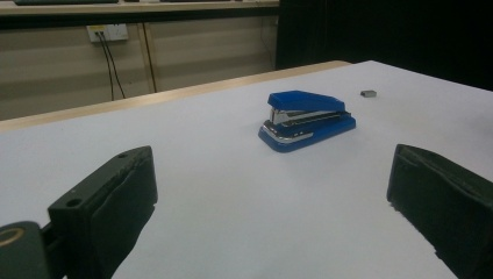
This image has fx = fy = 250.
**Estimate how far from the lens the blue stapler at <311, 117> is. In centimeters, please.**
31.7 centimeters

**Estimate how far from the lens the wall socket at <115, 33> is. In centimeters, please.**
124.3 centimeters

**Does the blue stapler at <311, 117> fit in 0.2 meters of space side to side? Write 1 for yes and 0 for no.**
1

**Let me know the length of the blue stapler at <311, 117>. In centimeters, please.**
11.4 centimeters

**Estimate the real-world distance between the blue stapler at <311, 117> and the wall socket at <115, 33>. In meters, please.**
1.280 meters

